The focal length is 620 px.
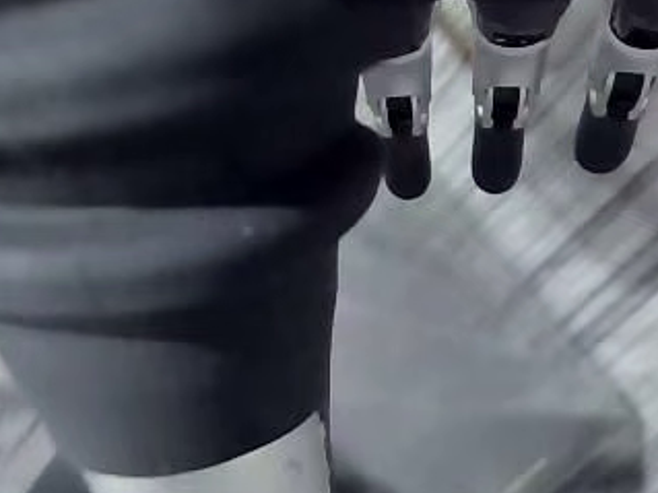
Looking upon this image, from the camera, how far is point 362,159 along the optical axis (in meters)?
0.06

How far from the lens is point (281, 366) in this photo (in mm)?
64

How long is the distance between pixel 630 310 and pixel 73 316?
24.66 inches

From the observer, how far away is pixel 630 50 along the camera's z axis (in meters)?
0.13

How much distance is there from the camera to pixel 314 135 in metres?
0.06

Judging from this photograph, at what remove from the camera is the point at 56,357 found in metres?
0.06

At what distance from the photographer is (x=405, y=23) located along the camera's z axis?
5.7cm

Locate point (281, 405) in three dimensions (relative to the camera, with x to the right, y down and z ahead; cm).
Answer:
(-0.5, 1.7, 6.6)

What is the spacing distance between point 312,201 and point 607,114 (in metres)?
0.13

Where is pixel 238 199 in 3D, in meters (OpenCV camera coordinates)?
(-0.007, -0.004, 0.055)

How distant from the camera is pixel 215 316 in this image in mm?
57

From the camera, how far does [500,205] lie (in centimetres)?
72.7

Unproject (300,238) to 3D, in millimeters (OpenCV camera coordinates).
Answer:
(-2, -1, 58)

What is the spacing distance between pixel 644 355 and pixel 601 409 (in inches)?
2.74

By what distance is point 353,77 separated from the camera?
0.06 meters

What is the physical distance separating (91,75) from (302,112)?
0.01 m

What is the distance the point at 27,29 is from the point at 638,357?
629mm
